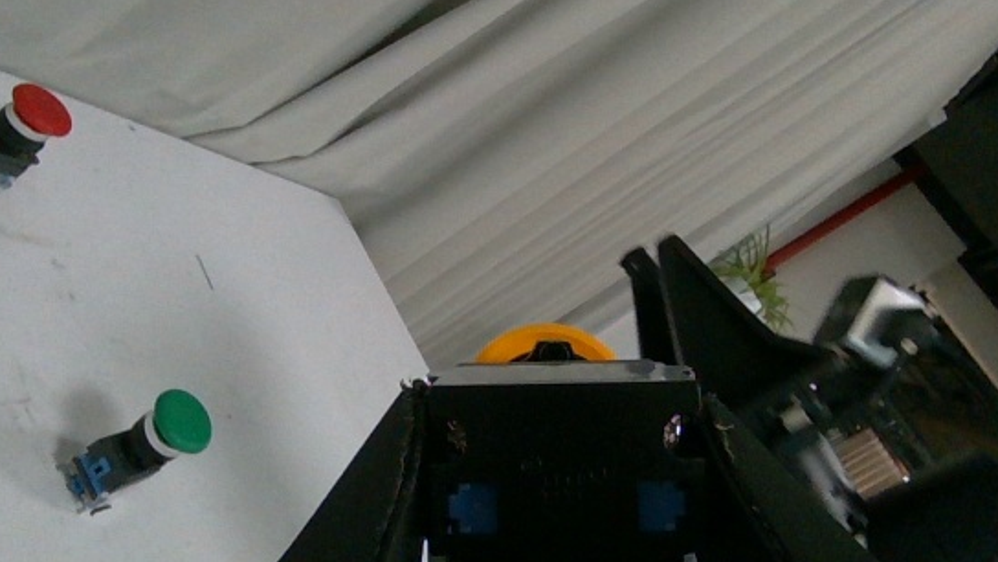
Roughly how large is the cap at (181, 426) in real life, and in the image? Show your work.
Actual size ≈ 3.4 cm
Edges: (181, 390), (181, 450)
Apparent size = 450 - 390 = 60 px
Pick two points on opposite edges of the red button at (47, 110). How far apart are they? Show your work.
Actual size ≈ 3.0 cm
Edges: (15, 110), (66, 110)
Apparent size = 66 - 15 = 51 px
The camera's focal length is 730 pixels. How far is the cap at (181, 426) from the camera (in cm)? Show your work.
Depth = focal length · actual size / apparent size = 730 · 3.4 / 60 = 41.4 cm
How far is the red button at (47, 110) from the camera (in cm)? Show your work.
Depth = focal length · actual size / apparent size = 730 · 3.0 / 51 = 42.9 cm
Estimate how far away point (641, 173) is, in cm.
136.2
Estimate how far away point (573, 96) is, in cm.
101.9
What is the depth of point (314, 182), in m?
0.897
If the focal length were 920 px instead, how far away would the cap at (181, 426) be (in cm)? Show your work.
Depth = focal length · actual size / apparent size = 920 · 3.4 / 60 = 52.1 cm
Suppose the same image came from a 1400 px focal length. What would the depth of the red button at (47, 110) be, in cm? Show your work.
Depth = focal length · actual size / apparent size = 1400 · 3.0 / 51 = 82.4 cm
